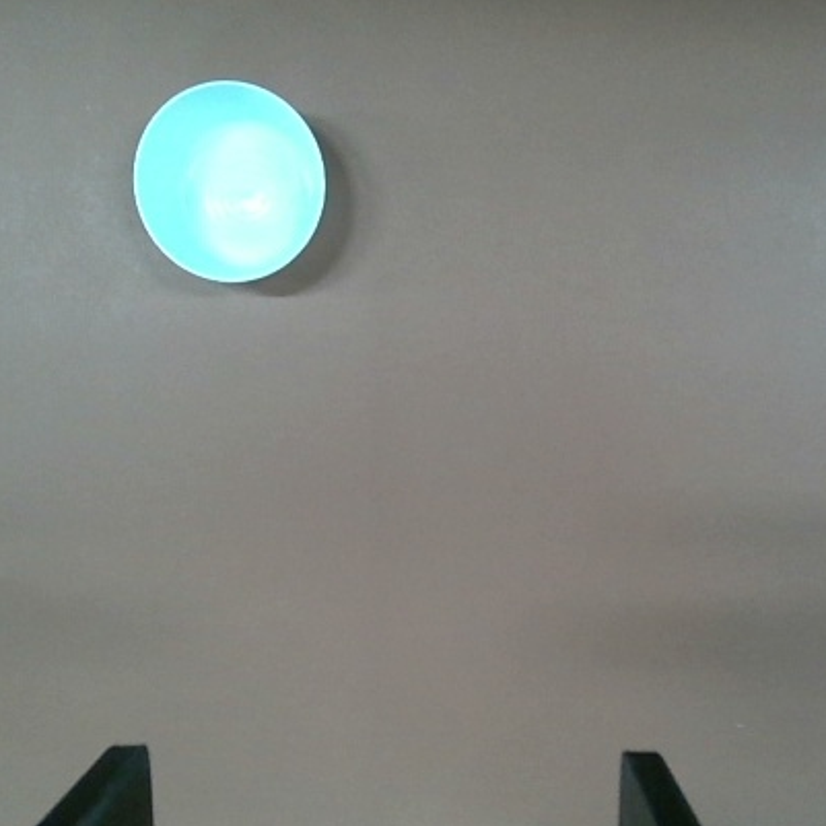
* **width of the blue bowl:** 120mm
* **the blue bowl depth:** 529mm
